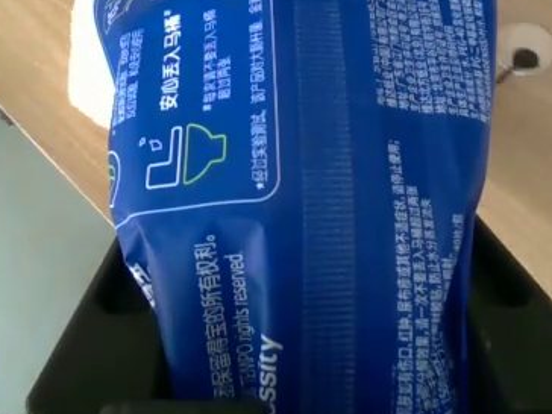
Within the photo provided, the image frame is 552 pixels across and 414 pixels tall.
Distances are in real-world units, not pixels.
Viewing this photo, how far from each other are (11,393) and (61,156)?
33.38 inches

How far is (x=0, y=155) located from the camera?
1277 mm

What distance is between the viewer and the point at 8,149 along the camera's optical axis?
1279 mm

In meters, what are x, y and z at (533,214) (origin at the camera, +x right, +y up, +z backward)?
(0.226, -0.006, -0.450)

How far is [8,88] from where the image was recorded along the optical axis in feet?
1.733

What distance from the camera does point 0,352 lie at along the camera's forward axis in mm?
1126

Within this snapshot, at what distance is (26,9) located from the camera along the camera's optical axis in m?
0.557

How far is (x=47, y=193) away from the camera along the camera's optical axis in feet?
4.050

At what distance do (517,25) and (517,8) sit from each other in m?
0.021

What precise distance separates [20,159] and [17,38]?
81.6cm

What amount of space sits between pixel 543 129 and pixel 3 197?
122.4 cm

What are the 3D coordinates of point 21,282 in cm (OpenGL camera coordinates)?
(-61.3, -18.3, -117.2)

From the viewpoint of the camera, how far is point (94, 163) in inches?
19.38

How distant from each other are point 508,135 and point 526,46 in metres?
0.096

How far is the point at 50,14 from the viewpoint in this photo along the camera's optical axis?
0.553 m

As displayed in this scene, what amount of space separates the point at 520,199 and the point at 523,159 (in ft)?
0.125

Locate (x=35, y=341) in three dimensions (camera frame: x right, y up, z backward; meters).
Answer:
(-0.556, -0.312, -1.129)

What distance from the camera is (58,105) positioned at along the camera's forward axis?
1.693 ft
